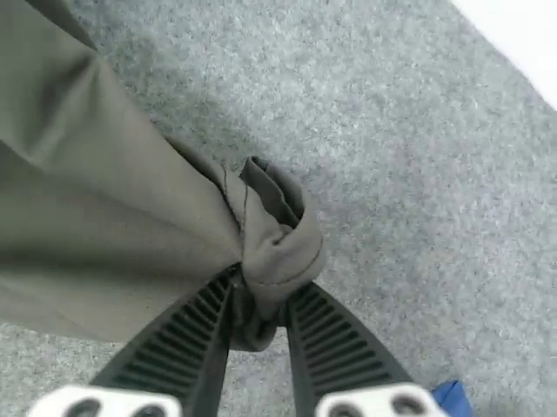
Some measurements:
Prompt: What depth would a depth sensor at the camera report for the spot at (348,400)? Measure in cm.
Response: 7.3 centimeters

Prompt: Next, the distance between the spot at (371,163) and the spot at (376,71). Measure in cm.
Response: 6.3 centimeters

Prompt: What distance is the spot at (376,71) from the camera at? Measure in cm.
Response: 26.6 centimeters

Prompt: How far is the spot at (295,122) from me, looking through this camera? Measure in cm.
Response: 25.0 centimeters

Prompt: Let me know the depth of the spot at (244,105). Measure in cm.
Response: 24.2 centimeters

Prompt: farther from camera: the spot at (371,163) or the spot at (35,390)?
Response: the spot at (371,163)

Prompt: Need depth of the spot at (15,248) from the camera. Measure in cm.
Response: 18.0 centimeters

